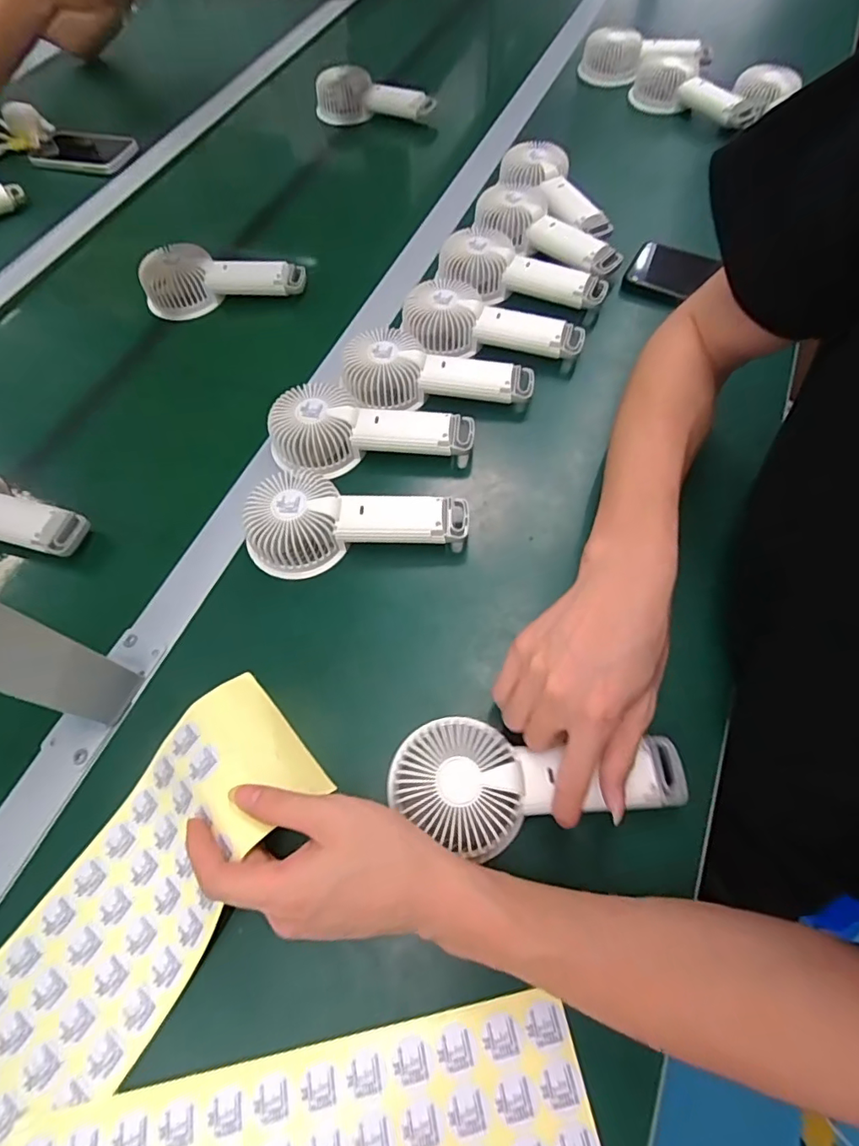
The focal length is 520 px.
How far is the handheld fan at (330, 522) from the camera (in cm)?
42.5
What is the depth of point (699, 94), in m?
0.694
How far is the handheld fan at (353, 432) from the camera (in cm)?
46.7
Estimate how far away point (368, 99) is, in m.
0.745
